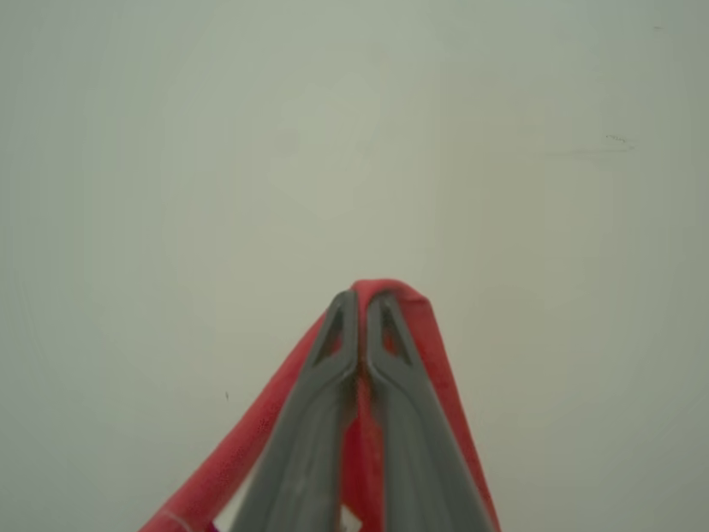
Query: Camera distance of pixel x=553, y=344?
Result: 43.2cm
Query: Distance from camera to pixel x=445, y=256: does it exceed 34cm? Reply YES or NO.
Result: YES
Query: Measure pixel x=443, y=236 to pixel x=458, y=220, straight line.
Result: 2.3cm
Query: Determine whether pixel x=461, y=242 is located at a distance greater than 30cm from the camera. Reply YES or NO.
Result: YES
Query: Does pixel x=443, y=236 fall at a range of less than 26cm from the camera? Reply YES or NO.
Result: NO
Query: Camera distance of pixel x=525, y=281?
Result: 43.6cm
Query: What's the depth of pixel x=458, y=220 in this frame?
Result: 44.8cm
